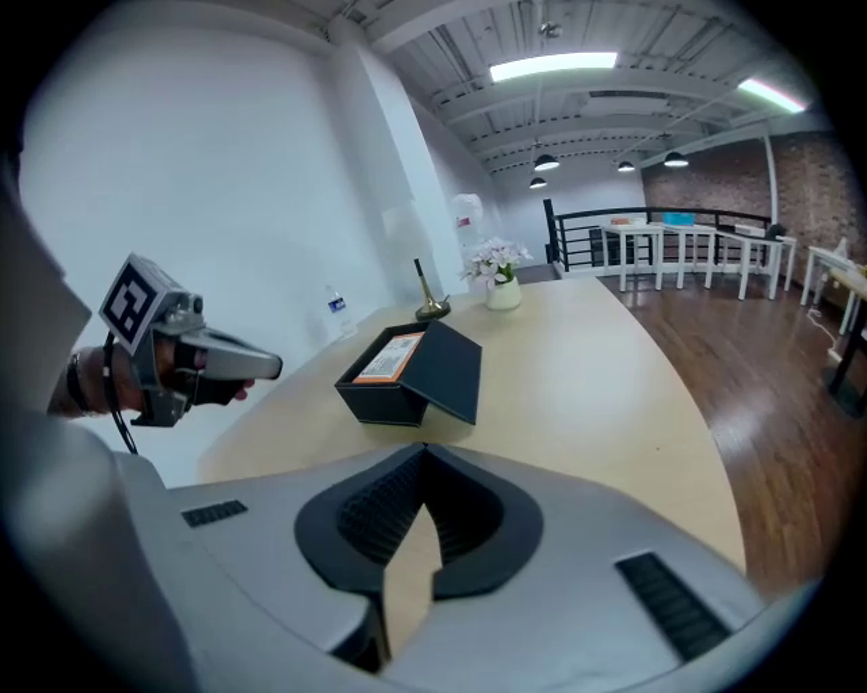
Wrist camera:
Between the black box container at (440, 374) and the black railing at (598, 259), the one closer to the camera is the black box container.
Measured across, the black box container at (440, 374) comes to twenty-three centimetres.
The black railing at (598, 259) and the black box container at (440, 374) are four hundred twenty-four centimetres apart.
